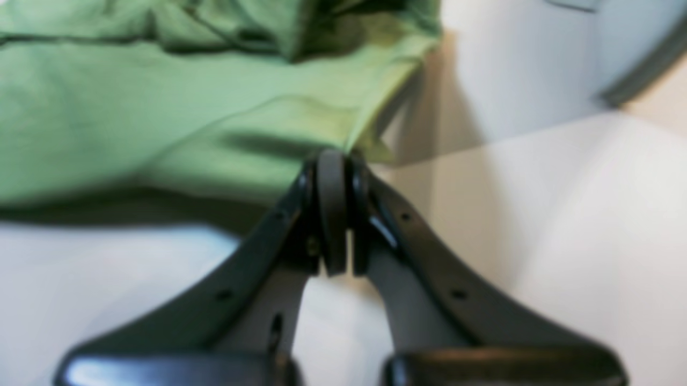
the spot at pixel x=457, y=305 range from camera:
5.4 cm.
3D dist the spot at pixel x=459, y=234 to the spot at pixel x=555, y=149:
10.8 cm.
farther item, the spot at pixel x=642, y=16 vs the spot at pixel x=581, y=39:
The spot at pixel x=581, y=39.
